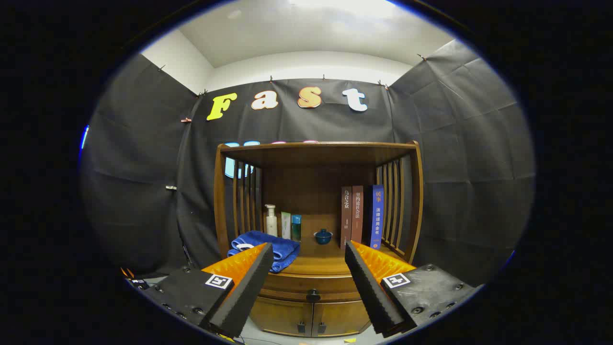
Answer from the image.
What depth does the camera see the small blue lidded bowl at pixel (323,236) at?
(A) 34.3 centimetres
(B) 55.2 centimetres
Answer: B
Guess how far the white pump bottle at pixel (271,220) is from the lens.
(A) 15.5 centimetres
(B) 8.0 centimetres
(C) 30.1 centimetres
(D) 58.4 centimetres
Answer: D
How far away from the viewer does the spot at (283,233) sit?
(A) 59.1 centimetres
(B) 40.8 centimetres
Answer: A
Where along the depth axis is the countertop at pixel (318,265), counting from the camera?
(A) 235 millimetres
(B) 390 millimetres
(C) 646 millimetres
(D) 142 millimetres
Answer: B
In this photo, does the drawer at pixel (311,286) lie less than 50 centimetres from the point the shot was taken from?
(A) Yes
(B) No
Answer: A
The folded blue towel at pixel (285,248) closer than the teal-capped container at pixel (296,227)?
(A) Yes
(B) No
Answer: A
